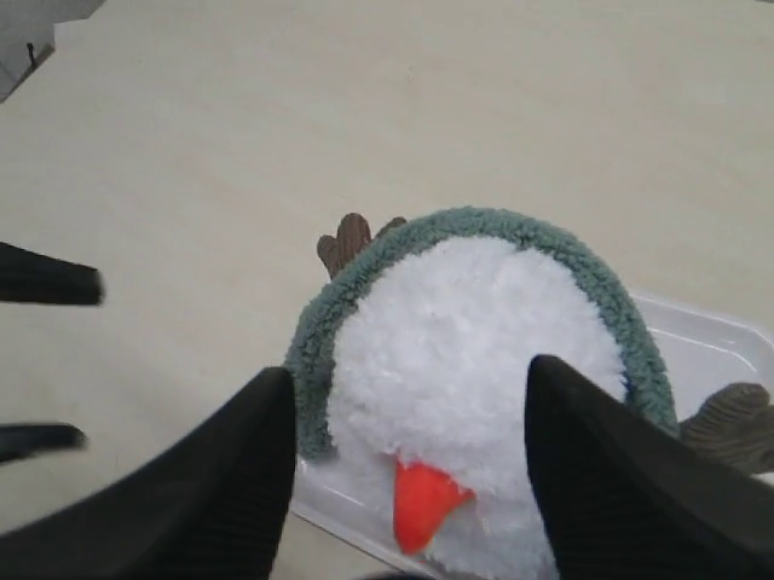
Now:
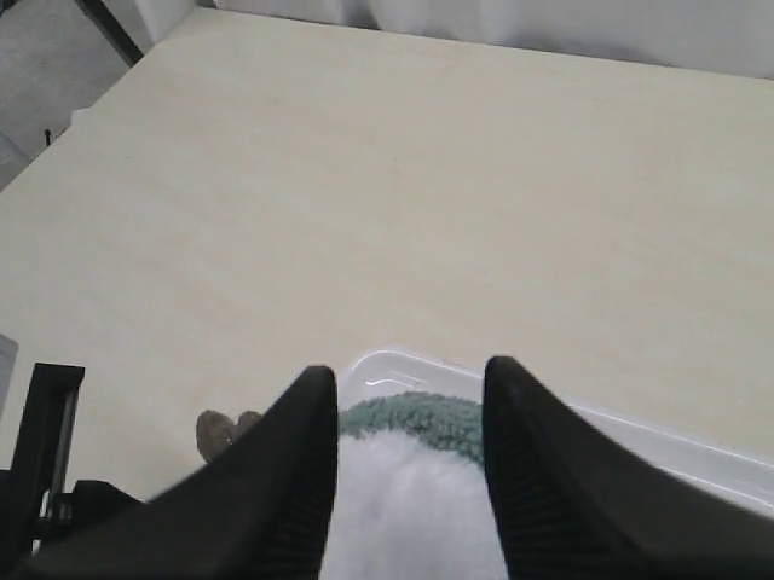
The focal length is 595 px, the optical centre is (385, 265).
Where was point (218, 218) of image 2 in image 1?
[238, 123]
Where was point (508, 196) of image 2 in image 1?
[517, 107]
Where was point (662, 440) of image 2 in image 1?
[647, 309]
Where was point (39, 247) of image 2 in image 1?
[60, 148]
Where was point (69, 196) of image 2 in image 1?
[85, 101]
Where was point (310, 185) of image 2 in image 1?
[327, 95]
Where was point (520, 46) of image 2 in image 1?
out of view
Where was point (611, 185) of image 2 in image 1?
[611, 98]
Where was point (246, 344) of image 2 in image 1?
[273, 237]
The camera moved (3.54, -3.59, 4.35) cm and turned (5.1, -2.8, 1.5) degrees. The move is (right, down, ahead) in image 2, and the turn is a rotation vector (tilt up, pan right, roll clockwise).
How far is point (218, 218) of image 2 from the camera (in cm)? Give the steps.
Same point in image 1: (238, 123)
Lens distortion: small
Without the rotation = (238, 123) rotated by (-5.1, 2.8, -1.5) degrees = (268, 183)
Parallax in x = 268 - 218 = 50 px
Pixels from centre = 268 - 385 = -117 px
Depth = (focal length × move right - pixels from centre × move ahead) / parallax = (595 × 3.54 - (-117) × 4.35) / 50 = (2106.3 - (-508.95)) / 50 = 2615.25 / 50 = 52.3 cm
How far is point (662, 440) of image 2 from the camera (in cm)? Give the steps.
Same point in image 1: (647, 309)
Lens distortion: small
Without the rotation = (647, 309) rotated by (-5.1, 2.8, -1.5) degrees = (687, 357)
Parallax in y = 357 - 440 = -83 px
Pixels from centre = 357 - 265 = 92 px
Depth = (focal length × move down - pixels from centre × move ahead) / parallax = (595 × (-3.59) - 92 × 4.35) / (-83) = (-2136.05 - 400.2) / (-83) = -2536.25 / (-83) = 30.6 cm
